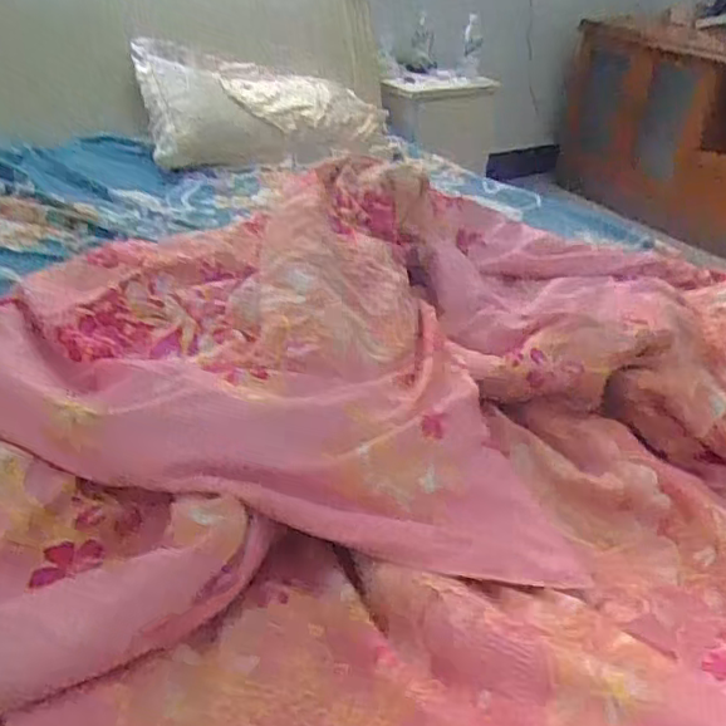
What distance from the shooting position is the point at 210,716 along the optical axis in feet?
1.88

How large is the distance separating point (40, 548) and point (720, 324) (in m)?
1.03

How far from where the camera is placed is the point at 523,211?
1.70m

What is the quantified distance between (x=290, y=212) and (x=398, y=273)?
0.566ft

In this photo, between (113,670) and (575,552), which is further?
(575,552)

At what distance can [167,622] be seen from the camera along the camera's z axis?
0.62 m

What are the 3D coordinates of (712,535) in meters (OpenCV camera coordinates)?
(0.353, 0.174, 0.770)

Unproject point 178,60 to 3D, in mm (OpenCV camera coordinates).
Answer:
(-438, -719, 1815)

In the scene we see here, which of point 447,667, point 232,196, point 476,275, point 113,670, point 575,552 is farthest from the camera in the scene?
point 232,196

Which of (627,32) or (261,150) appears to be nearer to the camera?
(261,150)

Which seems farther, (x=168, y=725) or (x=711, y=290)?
(x=711, y=290)

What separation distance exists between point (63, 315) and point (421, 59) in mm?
1903

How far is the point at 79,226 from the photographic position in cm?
140.9

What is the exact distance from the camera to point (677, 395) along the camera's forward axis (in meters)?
0.90

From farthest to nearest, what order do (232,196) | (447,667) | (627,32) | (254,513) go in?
(627,32) > (232,196) > (254,513) > (447,667)

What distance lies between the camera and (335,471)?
693mm

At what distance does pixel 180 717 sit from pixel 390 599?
0.636 feet

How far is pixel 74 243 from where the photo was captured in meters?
1.36

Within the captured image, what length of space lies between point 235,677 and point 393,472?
8.94 inches

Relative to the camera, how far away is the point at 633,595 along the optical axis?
0.72 m

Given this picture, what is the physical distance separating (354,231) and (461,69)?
148.1 cm

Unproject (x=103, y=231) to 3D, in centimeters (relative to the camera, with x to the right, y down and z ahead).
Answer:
(-47.8, -24.2, 140.4)

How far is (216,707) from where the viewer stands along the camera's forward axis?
0.58 metres
